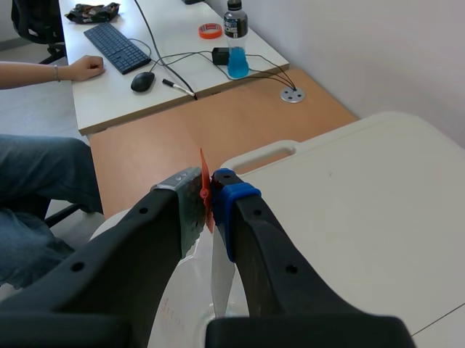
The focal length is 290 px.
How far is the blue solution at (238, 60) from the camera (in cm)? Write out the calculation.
Real span ≈ 9.0 cm
Opposite edges: (238, 47), (238, 77)
Apparent span = 77 − 47 = 30 px
Depth = focal length × real span ÷ apparent span = 290 × 9.0 ÷ 30 = 87.0 cm
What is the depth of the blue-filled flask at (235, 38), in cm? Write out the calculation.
Real span ≈ 5.5 cm
Opposite edges: (227, 39), (246, 38)
Apparent span = √((246 − 227)² + (39 − 38)²) = 19 px
Depth = focal length × real span ÷ apparent span = 290 × 5.5 ÷ 19 = 83.9 cm
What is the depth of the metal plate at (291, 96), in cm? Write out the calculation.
Real span ≈ 7.1 cm
Opposite edges: (280, 94), (304, 94)
Apparent span = 304 − 280 = 24 px
Depth = focal length × real span ÷ apparent span = 290 × 7.1 ÷ 24 = 85.8 cm
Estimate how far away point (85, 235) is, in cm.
142.4
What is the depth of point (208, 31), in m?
1.094
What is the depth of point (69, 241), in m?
1.398
